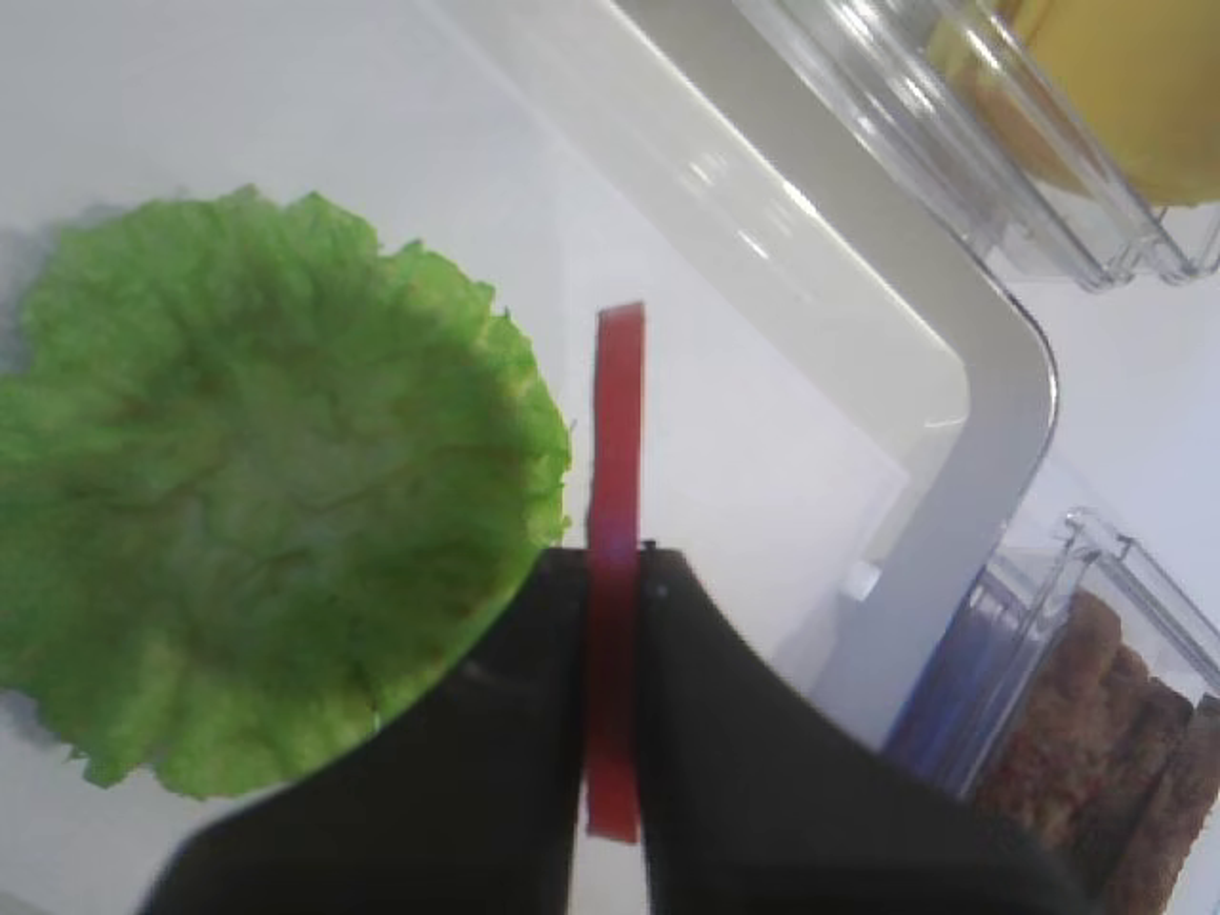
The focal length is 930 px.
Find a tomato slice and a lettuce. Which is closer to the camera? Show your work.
Tomato slice: pixel (616, 479), depth ~ 11.5 cm
Lettuce: pixel (267, 494), depth ~ 18.6 cm
Compare the depths: 11.5 < 18.6
Closer: tomato slice
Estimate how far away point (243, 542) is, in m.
0.185
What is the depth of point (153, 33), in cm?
19.1
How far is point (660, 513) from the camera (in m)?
0.247
